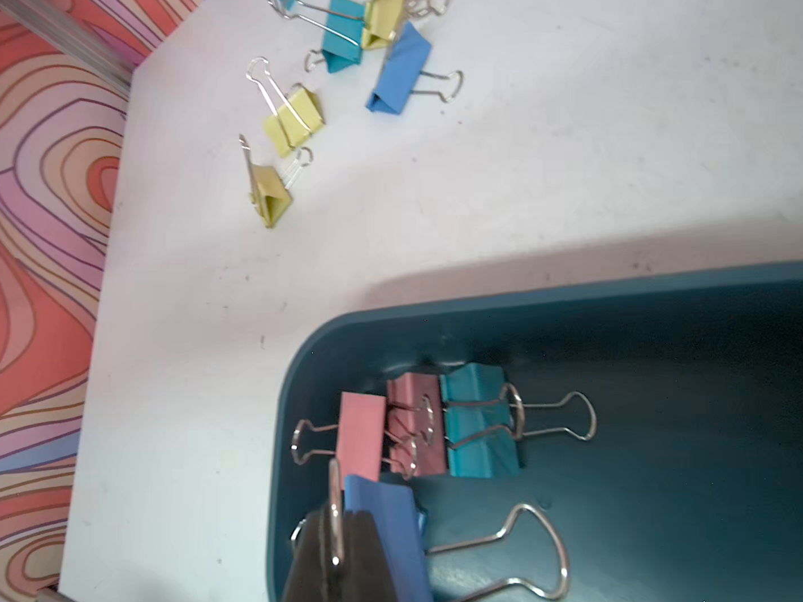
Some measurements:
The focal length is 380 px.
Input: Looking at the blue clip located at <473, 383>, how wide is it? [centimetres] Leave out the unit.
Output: 3.4
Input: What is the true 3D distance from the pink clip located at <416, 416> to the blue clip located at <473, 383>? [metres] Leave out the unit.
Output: 0.036
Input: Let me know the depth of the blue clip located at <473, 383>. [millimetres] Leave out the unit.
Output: 195
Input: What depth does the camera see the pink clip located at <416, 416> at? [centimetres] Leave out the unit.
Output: 20.9
